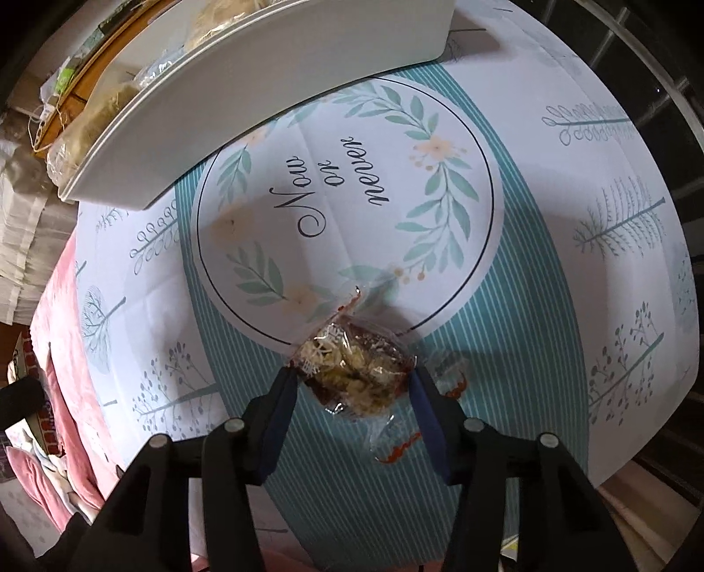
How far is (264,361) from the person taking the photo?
14.8 cm

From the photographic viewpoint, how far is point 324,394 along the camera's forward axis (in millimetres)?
117

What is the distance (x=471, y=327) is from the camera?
0.130 meters

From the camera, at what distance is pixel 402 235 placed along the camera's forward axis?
137 millimetres

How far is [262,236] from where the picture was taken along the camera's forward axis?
0.149 metres

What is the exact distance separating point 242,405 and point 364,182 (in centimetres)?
15.1

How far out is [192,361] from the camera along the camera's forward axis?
0.158 m

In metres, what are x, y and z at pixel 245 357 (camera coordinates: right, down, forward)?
(-0.064, 0.033, 0.150)

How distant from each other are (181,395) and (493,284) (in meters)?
0.214

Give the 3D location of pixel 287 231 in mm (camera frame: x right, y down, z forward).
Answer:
(-37, -40, 147)

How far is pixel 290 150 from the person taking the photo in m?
0.148

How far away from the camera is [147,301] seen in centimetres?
16.7

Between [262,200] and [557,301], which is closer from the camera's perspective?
[557,301]

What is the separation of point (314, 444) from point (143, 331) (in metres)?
0.158

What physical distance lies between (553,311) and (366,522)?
0.175 m

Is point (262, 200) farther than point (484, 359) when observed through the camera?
Yes

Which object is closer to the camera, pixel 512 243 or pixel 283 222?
pixel 512 243

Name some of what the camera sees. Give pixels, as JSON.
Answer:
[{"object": "clear-wrapped nut snack packet", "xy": [357, 374]}]
